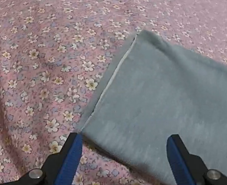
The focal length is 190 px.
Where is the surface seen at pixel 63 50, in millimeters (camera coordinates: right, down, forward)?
(-53, -43, 189)

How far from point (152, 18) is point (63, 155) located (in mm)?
217

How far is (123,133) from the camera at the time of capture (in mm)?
160

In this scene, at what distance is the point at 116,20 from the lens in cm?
22.8

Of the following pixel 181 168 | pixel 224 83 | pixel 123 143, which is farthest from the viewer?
pixel 224 83

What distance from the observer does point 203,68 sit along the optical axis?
0.207m

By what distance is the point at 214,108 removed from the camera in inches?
7.29

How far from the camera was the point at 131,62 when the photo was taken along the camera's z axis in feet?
0.637

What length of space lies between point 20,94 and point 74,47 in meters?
0.074

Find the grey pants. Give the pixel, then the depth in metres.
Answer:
(207,113), 0.182 metres

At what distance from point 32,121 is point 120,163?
0.285 ft

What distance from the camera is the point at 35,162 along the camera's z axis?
14.5 centimetres

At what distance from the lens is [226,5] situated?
36.0 cm

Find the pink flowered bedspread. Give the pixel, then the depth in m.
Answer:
[58, 33], 0.197 m

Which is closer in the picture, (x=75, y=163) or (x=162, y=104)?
(x=75, y=163)

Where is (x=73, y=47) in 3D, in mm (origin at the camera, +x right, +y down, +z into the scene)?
(-42, -48, 193)

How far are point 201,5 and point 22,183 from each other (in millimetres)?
385

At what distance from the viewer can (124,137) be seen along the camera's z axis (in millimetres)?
158

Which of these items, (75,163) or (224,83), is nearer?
(75,163)
